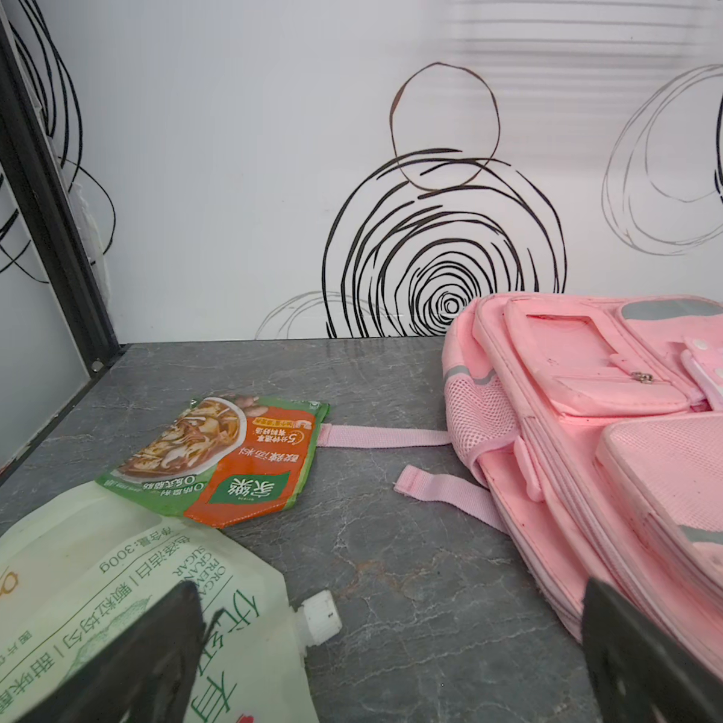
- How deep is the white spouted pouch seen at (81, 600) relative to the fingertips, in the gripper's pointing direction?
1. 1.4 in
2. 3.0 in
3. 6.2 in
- 2
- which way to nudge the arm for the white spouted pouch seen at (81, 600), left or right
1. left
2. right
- 1
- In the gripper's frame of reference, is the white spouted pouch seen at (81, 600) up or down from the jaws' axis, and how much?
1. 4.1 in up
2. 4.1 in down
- 2
